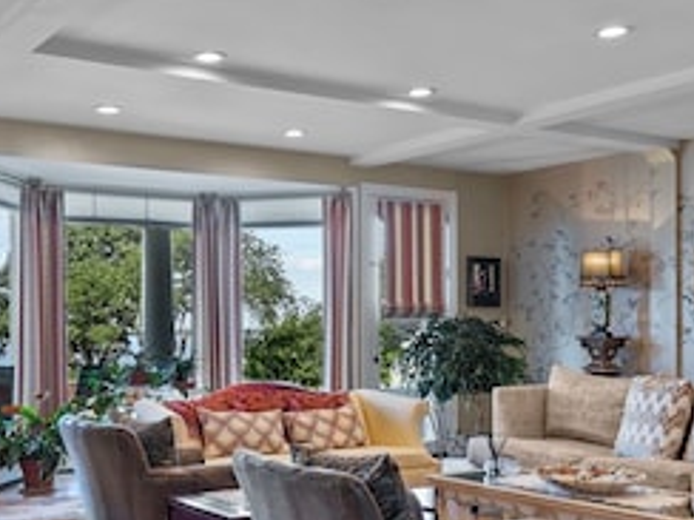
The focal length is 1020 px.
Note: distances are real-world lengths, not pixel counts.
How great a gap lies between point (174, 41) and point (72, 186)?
3.63 meters

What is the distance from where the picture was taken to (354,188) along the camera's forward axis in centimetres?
866

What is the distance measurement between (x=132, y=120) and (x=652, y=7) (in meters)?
3.52

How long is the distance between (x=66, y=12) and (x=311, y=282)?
5563 millimetres

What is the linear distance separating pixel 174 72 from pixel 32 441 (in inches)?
119

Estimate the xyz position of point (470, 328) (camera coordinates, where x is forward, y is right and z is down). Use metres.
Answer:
(8.49, 0.99, 0.58)

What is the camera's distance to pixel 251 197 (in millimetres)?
9358

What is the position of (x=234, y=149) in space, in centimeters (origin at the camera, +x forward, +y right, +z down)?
(795, -89, -85)

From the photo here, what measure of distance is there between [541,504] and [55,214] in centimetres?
523

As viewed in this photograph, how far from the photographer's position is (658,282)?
8.26 m

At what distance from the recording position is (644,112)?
7028 millimetres

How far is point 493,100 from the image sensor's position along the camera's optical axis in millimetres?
6784

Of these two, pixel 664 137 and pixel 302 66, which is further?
pixel 664 137

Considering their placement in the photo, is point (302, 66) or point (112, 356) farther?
point (112, 356)

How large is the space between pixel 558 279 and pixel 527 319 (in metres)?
0.50

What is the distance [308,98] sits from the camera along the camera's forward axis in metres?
6.26

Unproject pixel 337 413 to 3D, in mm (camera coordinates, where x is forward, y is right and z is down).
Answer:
(6106, -71, 933)

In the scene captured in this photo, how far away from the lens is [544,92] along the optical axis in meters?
6.59

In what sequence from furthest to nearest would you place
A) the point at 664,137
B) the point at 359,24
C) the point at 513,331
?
the point at 513,331
the point at 664,137
the point at 359,24

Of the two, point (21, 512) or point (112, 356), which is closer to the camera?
point (21, 512)

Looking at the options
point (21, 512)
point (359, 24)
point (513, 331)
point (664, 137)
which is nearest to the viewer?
point (359, 24)

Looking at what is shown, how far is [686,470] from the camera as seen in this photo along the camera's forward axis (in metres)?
5.30

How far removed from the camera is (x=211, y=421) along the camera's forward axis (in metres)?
5.54
